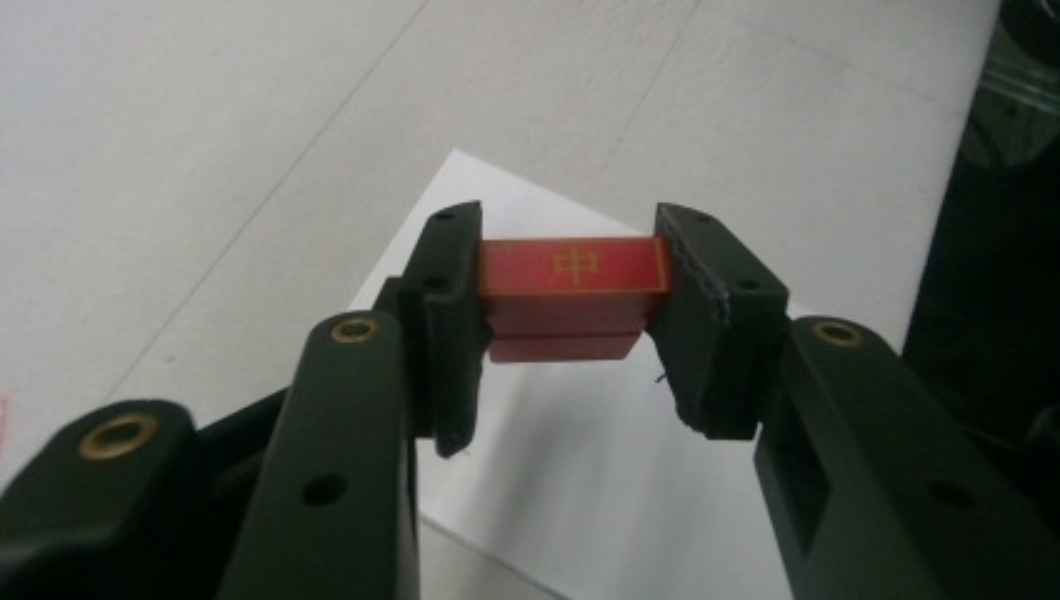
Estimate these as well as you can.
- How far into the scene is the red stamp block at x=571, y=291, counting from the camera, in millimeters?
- 99 mm
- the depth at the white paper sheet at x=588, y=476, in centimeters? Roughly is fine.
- 15 cm
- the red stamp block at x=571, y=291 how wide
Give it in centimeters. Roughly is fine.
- 3 cm
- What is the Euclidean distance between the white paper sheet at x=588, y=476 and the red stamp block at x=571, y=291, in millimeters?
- 71 mm
